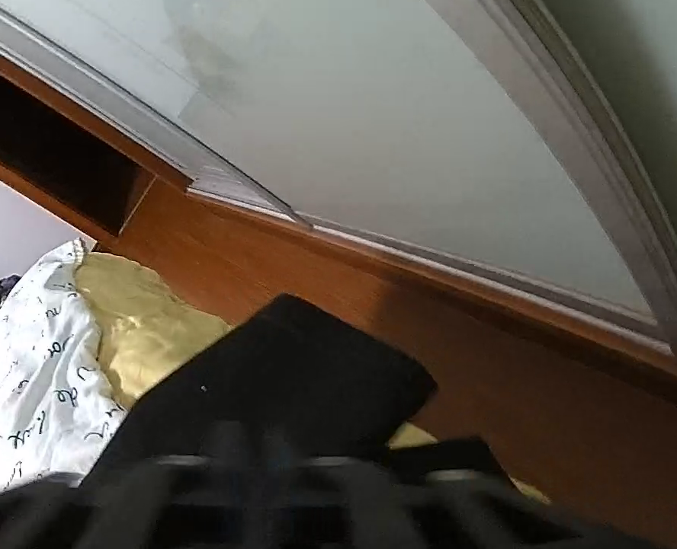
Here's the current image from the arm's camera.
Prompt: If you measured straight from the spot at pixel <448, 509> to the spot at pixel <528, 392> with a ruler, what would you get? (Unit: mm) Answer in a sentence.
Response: I'd say 751 millimetres.

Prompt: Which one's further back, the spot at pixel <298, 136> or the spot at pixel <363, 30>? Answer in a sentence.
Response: It would be the spot at pixel <298, 136>.

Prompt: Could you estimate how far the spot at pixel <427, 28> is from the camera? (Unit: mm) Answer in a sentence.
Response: The camera is 306 millimetres from the spot at pixel <427, 28>.

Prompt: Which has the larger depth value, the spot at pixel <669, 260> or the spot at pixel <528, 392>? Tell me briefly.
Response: Probably the spot at pixel <528, 392>.

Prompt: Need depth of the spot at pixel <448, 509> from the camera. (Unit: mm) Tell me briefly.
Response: Looks like 75 millimetres.

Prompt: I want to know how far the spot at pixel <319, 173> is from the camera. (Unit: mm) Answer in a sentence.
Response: I'd say 748 millimetres.

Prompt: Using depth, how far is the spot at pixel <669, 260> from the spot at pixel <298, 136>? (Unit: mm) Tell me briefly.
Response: 437 millimetres

